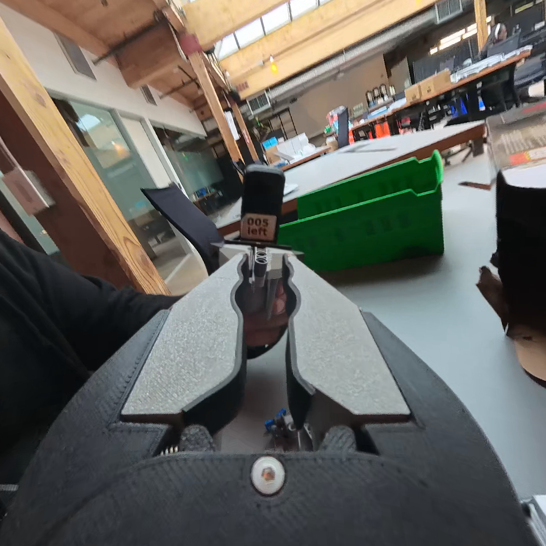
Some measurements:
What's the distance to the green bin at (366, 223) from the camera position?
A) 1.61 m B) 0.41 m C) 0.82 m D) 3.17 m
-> B)
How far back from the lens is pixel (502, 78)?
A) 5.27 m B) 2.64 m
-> B)
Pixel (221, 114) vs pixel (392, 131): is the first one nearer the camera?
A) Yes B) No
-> B)
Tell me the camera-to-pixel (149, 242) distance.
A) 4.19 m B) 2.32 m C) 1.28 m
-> A)
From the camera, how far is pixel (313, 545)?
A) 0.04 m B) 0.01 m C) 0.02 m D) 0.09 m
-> A)
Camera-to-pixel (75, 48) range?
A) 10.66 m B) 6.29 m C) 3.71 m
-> C)
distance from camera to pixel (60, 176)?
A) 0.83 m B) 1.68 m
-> A)
